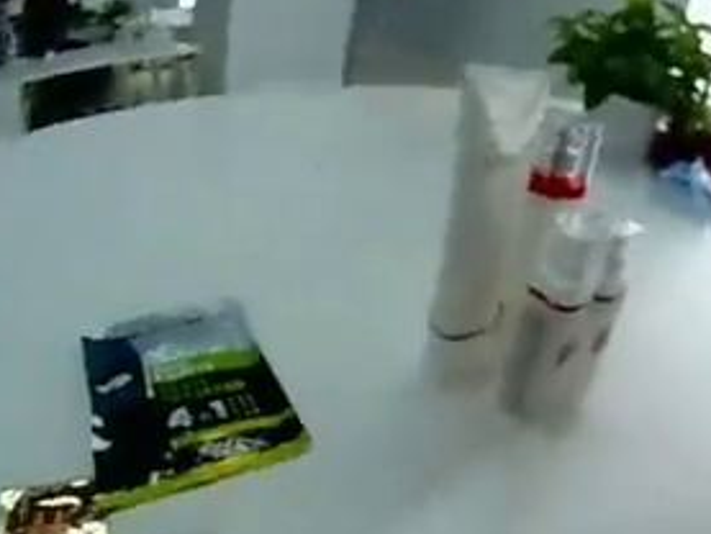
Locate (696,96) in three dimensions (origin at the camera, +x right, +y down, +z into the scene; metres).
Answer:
(0.632, -0.375, 0.875)

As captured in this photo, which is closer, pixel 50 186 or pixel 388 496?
pixel 388 496

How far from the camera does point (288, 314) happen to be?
1.254ft

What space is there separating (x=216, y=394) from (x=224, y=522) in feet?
0.295

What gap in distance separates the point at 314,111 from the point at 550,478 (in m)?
0.869

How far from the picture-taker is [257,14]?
2542 mm

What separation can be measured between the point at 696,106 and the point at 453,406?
92.6 centimetres

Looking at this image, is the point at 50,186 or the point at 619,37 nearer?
the point at 50,186

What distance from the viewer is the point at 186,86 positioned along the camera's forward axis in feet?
9.405

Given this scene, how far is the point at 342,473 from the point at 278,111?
84.4 centimetres

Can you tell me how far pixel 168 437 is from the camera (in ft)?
0.887

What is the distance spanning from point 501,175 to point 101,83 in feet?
10.505

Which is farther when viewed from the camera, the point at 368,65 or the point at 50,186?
the point at 368,65

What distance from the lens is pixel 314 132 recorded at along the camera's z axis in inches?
33.76

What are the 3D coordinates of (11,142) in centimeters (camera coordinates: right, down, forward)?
(-65.0, -27.4, 86.4)

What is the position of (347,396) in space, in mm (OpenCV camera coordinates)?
(-5, 74, 308)

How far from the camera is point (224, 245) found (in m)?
0.476

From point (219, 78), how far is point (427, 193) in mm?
2384

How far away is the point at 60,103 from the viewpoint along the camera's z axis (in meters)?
2.758

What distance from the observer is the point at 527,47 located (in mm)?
2619

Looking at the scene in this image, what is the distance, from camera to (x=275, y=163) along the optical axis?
694mm

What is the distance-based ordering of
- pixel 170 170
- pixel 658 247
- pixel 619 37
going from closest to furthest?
pixel 658 247
pixel 170 170
pixel 619 37

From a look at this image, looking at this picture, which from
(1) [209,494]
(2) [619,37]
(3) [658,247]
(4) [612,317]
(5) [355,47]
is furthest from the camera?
(5) [355,47]
